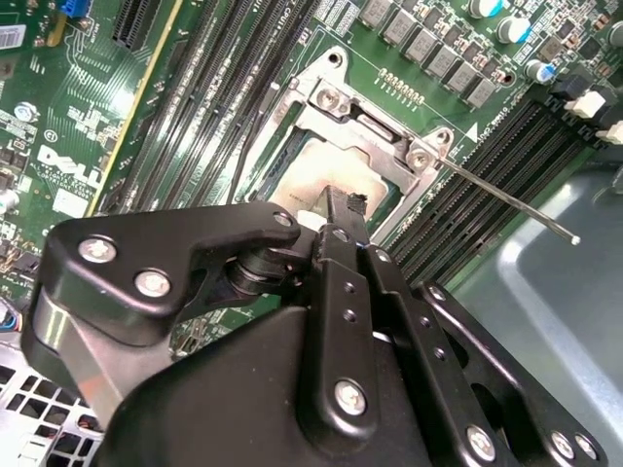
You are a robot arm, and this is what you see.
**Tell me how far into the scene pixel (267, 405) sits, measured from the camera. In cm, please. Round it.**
6 cm.

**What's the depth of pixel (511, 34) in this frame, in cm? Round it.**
14 cm.

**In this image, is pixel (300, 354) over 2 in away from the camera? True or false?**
True.

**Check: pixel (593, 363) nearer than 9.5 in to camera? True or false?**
True.

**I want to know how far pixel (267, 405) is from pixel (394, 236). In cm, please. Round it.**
14 cm.

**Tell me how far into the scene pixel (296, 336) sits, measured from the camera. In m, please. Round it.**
0.08 m.

